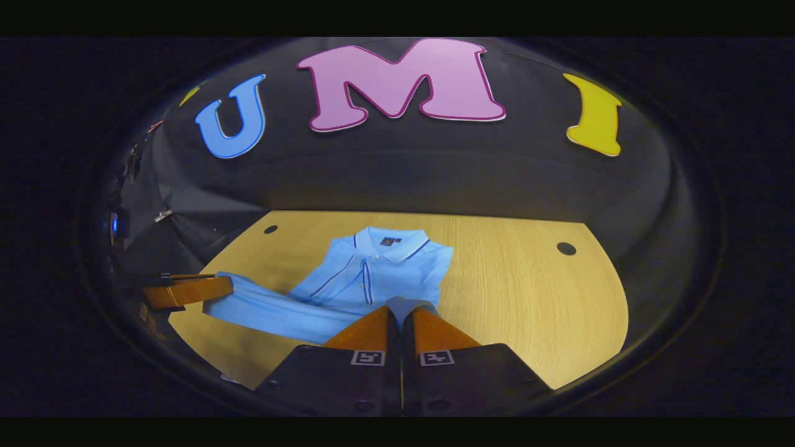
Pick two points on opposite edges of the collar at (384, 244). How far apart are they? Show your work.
True size ≈ 16.9 cm
Opposite edges: (354, 242), (422, 247)
Size in pixels = sqrt((422 - 354)^2 + (247 - 242)^2) = 68 px
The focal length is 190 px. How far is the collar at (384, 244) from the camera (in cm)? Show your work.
Depth = focal length * true size / size in pixels = 190 * 16.9 / 68 = 47.2 cm
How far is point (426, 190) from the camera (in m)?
0.46
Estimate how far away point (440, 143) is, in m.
0.32
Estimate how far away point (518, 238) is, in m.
0.43
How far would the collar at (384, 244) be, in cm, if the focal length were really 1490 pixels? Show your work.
Depth = focal length * true size / size in pixels = 1490 * 16.9 / 68 = 370.3 cm
